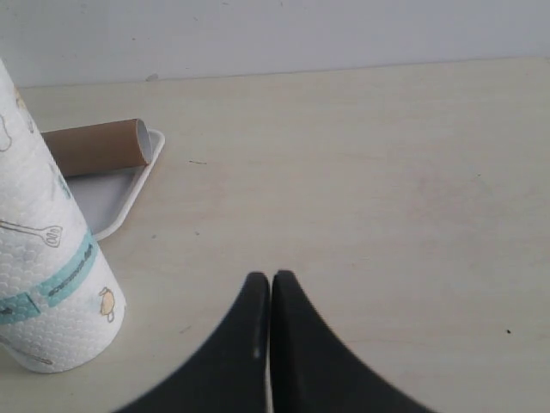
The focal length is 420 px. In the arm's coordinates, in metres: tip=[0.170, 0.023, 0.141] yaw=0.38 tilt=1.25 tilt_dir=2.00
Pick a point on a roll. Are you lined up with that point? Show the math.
Roll: at (62, 297)
Spot straight below the gripper: below the image
Offset right in the image ≈ -0.135 m
Offset up in the image ≈ 0.083 m
Image right, in the arm's axes = (cos(yaw), sin(yaw)) = (cos(0.38), sin(0.38)) = (0.929, 0.371)
Image up, in the arm's axes = (-sin(yaw), cos(yaw)) = (-0.371, 0.929)
Move = offset right × image right + offset up × image up = -0.135 × (0.929, 0.371) + 0.083 × (-0.371, 0.929) = (-0.156, 0.027) m
New position = tip + move = (0.170, 0.023) + (-0.156, 0.027) = (0.014, 0.050) m
Length of the move = √((-0.156)² + 0.027²) = 0.158 m
Lined up (within 0.02 m)? 0.158 ≥ 0.02, so no
